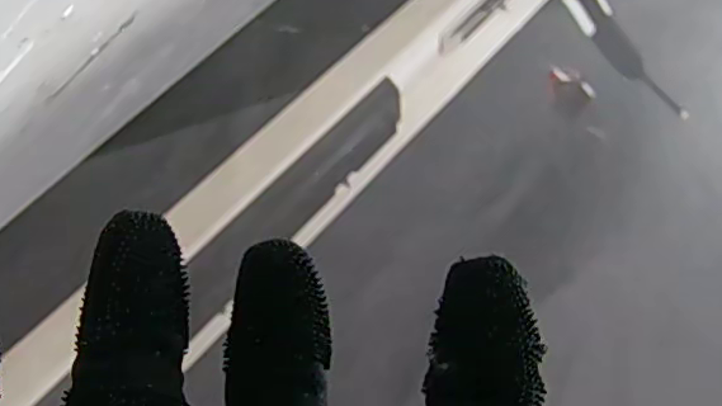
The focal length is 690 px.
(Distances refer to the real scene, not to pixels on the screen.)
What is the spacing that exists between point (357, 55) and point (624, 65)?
0.339 meters

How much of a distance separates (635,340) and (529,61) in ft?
1.001

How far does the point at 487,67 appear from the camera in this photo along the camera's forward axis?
0.743 meters

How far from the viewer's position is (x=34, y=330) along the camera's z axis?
1.529 feet

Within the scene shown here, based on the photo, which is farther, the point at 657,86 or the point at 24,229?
the point at 657,86

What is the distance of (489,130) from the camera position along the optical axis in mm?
721

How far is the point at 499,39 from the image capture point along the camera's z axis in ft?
2.500

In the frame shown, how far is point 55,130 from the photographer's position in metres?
0.422

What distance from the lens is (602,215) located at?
76.0cm

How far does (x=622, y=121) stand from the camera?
31.94 inches

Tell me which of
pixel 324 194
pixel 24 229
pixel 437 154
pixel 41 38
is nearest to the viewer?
pixel 41 38

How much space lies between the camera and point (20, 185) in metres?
0.447

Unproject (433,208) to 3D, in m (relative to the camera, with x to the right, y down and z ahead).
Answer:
(0.064, 0.007, 0.664)

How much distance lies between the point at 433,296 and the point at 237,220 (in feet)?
0.633

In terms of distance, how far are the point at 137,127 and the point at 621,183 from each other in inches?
20.13

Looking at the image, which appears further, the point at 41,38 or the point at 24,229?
the point at 24,229

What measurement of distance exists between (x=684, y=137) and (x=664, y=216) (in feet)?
0.357

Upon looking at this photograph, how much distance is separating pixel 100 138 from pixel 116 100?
2.00 inches

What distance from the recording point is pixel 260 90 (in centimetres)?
61.3

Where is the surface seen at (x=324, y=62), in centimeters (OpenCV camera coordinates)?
(-3.7, -12.9, 65.2)

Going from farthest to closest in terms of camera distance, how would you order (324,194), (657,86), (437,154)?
(657,86)
(437,154)
(324,194)

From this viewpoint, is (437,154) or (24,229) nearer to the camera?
(24,229)

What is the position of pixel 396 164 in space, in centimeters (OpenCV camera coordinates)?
(3.0, -3.5, 65.9)
